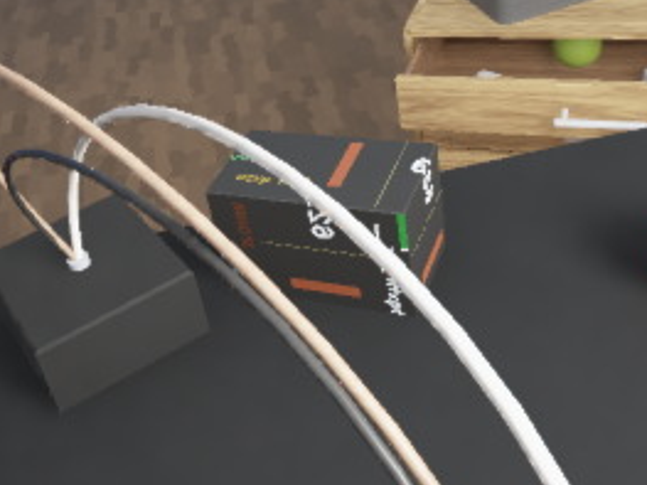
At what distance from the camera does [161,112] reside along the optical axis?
1.310ft

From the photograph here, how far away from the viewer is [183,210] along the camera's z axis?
29.6cm

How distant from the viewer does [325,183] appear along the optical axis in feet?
1.868

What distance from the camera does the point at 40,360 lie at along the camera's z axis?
0.535 m

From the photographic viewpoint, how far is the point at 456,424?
52.2 cm

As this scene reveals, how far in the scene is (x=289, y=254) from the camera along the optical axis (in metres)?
0.590

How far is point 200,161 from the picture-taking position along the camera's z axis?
7.320 ft

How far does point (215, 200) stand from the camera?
58.2cm

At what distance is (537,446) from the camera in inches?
9.99
